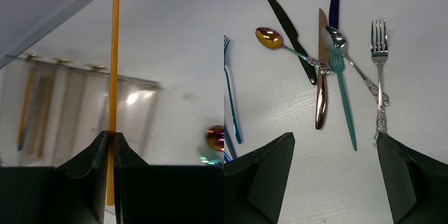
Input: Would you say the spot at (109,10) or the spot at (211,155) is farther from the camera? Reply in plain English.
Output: The more distant is the spot at (109,10).
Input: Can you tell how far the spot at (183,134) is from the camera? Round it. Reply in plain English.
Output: I'd estimate 31cm.
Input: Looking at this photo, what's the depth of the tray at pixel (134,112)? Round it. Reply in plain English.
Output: Its depth is about 34cm.
